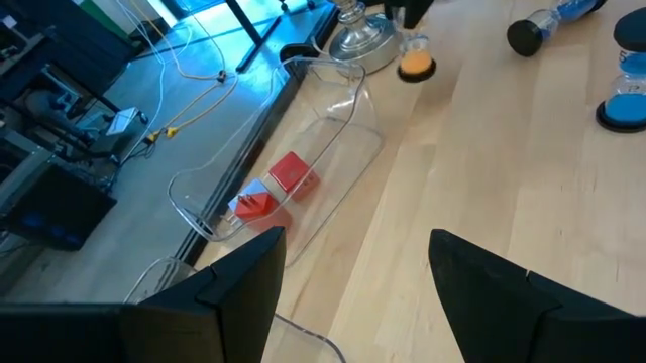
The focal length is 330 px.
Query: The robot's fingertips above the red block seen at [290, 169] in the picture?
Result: no
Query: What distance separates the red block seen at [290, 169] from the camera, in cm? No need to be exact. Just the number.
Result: 45
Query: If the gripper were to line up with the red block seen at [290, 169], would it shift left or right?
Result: left
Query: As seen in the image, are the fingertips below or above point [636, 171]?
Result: below
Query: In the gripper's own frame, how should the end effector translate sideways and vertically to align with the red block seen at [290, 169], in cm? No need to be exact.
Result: 6 left / 8 down
